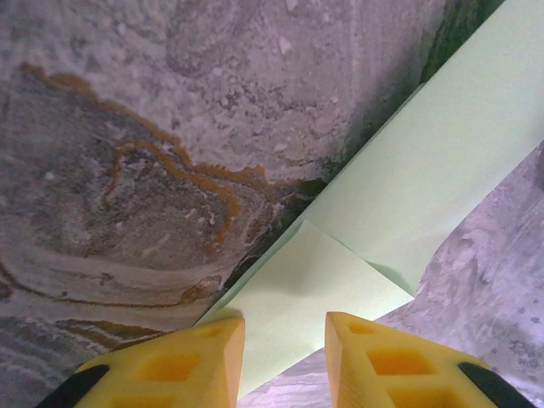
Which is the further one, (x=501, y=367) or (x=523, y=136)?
(x=501, y=367)

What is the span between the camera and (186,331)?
0.078 metres

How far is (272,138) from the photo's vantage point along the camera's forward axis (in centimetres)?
6.6

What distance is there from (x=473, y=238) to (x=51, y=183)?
0.615ft

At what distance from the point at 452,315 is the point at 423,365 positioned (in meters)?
0.207

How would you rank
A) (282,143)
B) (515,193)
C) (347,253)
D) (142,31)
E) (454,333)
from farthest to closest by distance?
1. (454,333)
2. (515,193)
3. (347,253)
4. (282,143)
5. (142,31)

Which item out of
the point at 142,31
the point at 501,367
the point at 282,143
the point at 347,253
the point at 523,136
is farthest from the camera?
the point at 501,367

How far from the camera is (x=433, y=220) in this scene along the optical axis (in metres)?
0.127

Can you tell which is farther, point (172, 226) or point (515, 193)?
point (515, 193)

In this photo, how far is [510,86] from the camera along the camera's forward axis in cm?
10.8

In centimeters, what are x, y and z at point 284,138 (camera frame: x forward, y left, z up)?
(6.8, -0.3, 1.3)

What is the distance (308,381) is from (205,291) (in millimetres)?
93

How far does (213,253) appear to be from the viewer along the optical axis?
7.3 centimetres

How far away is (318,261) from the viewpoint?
0.096 metres

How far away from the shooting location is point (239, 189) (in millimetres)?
68

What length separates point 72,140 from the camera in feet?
0.153

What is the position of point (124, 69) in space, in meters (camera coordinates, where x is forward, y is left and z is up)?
(0.046, 0.020, 0.018)

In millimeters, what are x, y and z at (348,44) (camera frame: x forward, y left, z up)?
(65, -15, 31)

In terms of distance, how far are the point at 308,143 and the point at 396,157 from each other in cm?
3.3

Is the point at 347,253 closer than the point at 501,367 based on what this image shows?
Yes

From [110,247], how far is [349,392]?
5.1 cm

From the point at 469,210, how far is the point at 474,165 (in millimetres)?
30

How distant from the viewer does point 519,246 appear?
25.0cm
